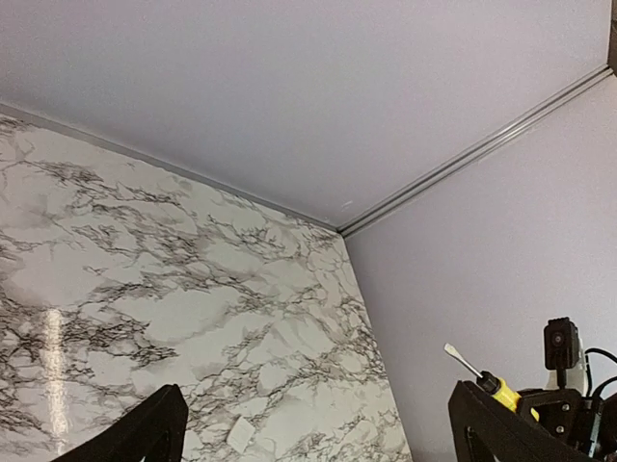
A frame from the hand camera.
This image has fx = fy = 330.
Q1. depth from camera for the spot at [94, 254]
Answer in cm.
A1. ~35.8 cm

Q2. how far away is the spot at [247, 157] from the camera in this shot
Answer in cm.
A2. ~61.3 cm

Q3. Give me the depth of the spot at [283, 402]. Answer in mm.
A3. ~483 mm

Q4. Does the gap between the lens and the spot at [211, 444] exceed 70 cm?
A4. no

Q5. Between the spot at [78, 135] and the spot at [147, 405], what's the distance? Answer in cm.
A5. ~50.8 cm

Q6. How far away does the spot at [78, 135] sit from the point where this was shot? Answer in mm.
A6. ~404 mm

